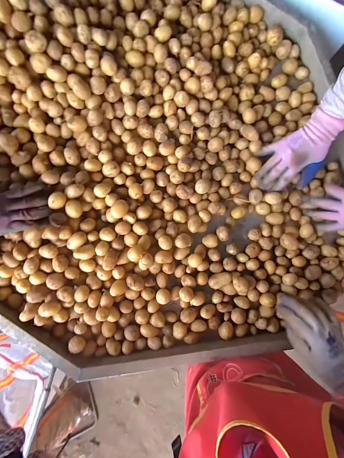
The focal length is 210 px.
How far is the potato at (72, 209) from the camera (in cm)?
45.5
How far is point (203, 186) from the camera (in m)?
0.484
